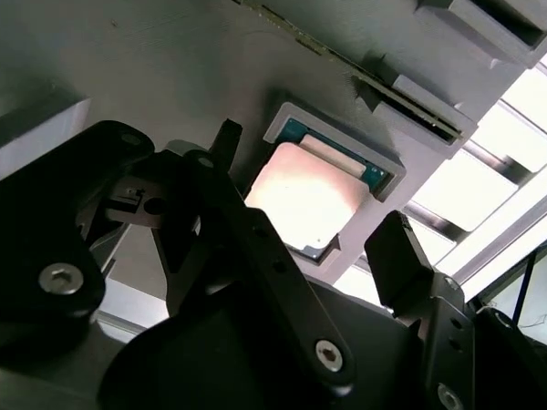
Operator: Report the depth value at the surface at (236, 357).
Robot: Approximately 6.4 cm.
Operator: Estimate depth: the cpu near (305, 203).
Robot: It's roughly 15.0 cm from the lens.
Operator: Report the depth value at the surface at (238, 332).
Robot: The camera is 6.9 cm from the surface at (238, 332).
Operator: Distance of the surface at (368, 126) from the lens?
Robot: It's roughly 14.7 cm from the lens.
